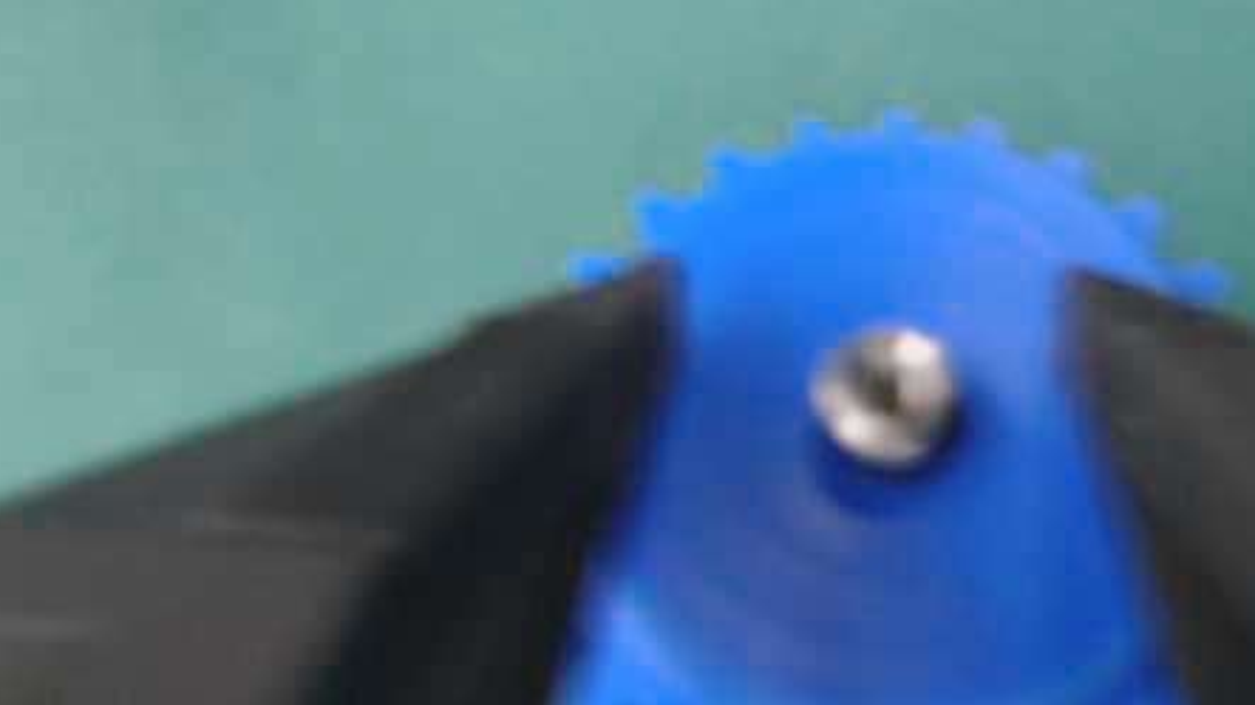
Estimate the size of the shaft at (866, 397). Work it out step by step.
True span ~ 1.3 cm
Endpoints: (811, 397), (956, 397)
Apparent span = 956 - 811 = 145 px
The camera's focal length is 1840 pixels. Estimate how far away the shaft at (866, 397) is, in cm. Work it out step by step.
Depth = focal length * true span / apparent span = 1840 * 1.3 / 145 = 16.5 cm
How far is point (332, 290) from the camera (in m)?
0.22
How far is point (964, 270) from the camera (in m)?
0.17
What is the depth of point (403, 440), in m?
0.11
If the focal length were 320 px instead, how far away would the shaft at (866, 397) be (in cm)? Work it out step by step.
Depth = focal length * true span / apparent span = 320 * 1.3 / 145 = 2.9 cm
